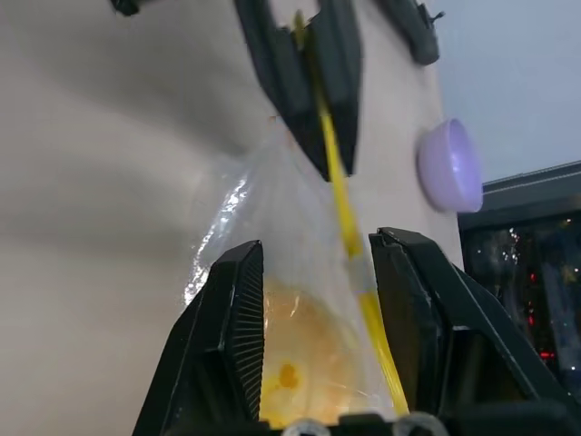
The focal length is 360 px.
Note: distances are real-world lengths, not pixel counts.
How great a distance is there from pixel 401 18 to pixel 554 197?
1.406 feet

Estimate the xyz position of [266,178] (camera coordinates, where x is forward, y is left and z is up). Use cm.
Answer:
(24.6, 1.5, 2.8)

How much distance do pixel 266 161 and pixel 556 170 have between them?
2.016 ft

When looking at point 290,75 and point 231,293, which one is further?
point 290,75

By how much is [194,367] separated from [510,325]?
0.183ft

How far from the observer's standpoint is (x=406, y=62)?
1.724 ft

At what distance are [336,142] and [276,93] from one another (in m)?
0.03

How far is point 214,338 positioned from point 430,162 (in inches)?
16.96

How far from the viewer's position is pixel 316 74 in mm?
113

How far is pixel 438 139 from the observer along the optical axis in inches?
17.57

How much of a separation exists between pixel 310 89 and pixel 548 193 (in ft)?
2.28

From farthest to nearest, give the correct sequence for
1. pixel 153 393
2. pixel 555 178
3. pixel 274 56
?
pixel 555 178
pixel 274 56
pixel 153 393

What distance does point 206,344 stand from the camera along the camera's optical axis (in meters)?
0.06

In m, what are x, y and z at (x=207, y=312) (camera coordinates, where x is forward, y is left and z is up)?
(0.070, 0.016, -0.018)

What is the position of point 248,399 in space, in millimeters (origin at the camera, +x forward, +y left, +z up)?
(69, 8, -35)

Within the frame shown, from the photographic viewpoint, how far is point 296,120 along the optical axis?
0.12m

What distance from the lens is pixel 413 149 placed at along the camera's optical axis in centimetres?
47.2

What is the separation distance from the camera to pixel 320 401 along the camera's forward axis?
0.729ft

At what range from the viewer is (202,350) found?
62mm

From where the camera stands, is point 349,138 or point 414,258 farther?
point 349,138

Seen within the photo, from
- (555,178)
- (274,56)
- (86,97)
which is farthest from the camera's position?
(555,178)

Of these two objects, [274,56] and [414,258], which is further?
[274,56]

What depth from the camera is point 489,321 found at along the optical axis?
0.204 feet
